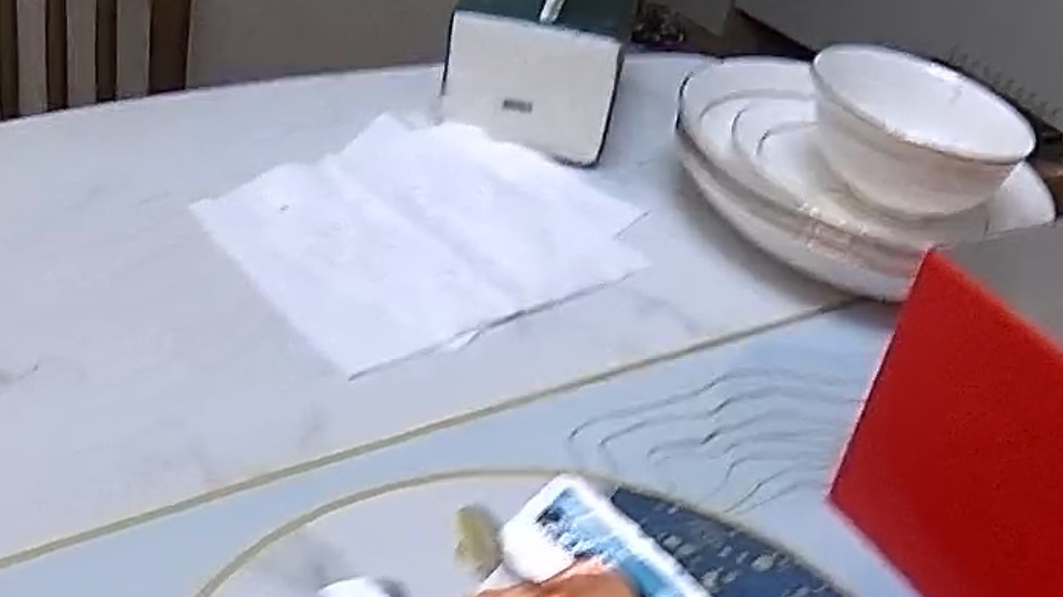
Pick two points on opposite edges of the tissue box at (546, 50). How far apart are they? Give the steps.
True size ≈ 8.5 cm
Edge pixels: (452, 28), (619, 68)
Size in the image = √((619 - 452)² + (68 - 28)²) = 172 px
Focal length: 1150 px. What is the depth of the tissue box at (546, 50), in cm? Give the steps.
Depth = focal length × true size / size in the image = 1150 × 8.5 / 172 = 56.8 cm
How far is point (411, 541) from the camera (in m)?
0.363
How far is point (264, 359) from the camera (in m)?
0.419
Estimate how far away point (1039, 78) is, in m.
2.072
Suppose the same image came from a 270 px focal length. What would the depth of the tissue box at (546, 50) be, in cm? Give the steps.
Depth = focal length × true size / size in the image = 270 × 8.5 / 172 = 13.3 cm
